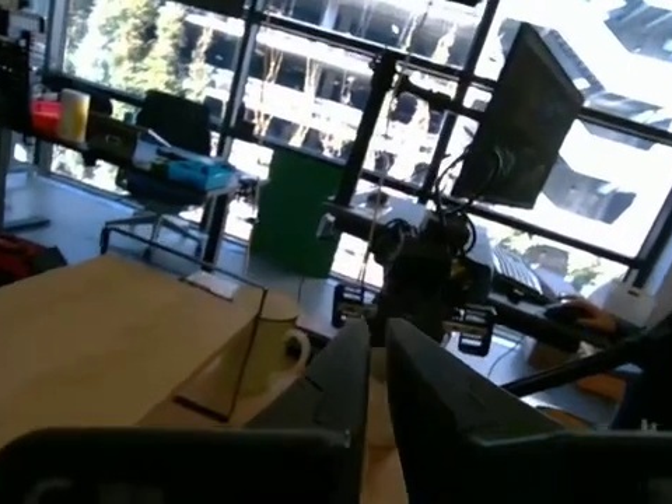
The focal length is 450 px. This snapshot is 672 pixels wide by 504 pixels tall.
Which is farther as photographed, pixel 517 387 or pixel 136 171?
pixel 136 171

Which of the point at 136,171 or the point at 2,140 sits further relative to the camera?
the point at 2,140

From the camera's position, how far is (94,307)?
415 mm

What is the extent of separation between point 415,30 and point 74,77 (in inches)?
103.60

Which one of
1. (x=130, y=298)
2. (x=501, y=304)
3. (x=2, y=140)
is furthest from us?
(x=2, y=140)

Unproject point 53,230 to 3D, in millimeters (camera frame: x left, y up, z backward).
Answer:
(1884, 145, -2982)

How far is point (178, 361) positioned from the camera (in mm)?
378

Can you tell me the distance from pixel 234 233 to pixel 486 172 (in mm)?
2424

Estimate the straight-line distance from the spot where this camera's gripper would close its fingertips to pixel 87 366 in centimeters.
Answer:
30.8

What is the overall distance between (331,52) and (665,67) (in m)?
2.189

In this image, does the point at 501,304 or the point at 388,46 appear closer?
the point at 501,304

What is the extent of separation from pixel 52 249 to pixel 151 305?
66.98 inches

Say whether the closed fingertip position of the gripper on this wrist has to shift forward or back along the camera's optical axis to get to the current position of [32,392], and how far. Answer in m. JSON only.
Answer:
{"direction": "forward", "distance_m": 0.186}

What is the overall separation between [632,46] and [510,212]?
1264mm

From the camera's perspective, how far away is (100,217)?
3.453m

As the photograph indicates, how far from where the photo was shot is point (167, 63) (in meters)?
3.422

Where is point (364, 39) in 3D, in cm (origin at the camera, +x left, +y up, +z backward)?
(-20.4, 152.8, -327.1)

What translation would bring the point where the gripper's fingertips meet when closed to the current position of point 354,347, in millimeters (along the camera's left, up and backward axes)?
(5, 2, 23)

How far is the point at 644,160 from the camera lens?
3.060 m

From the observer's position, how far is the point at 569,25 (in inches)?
115.88

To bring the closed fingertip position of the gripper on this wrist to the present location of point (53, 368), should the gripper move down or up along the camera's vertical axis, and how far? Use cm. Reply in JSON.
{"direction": "down", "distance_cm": 6.5}

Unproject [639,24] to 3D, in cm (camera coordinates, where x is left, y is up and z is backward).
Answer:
(-190.7, 143.4, -285.9)

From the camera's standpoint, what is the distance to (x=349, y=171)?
1274mm

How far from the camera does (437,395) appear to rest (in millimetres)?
68

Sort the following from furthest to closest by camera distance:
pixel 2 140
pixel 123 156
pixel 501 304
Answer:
pixel 2 140
pixel 123 156
pixel 501 304

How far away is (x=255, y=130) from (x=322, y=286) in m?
1.299

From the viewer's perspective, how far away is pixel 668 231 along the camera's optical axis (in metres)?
3.094
